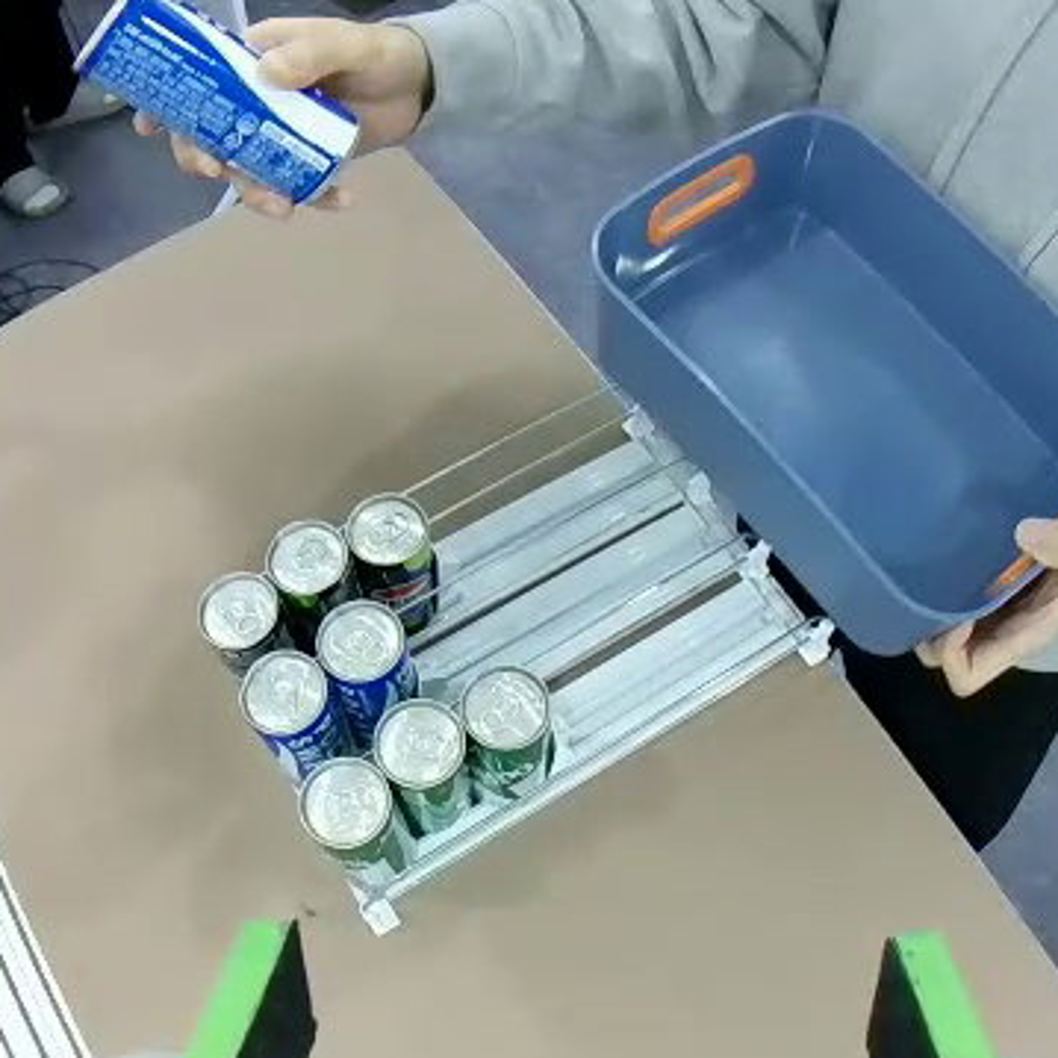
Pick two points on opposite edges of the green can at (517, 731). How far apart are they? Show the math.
Real span ≈ 4.6 cm
Edges: (468, 735), (551, 729)
Span in pixels = sqrt((551 - 468)^2 + (735 - 729)^2) = 83 px
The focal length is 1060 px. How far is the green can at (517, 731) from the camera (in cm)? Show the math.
Distance from the camera = focal length * real span / span in pixels = 1060 * 4.6 / 83 = 58.7 cm
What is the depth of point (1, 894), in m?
0.801
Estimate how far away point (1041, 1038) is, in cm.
66.2
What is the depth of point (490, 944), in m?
0.680
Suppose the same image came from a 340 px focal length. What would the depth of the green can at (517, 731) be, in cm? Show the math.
Distance from the camera = focal length * real span / span in pixels = 340 * 4.6 / 83 = 18.8 cm
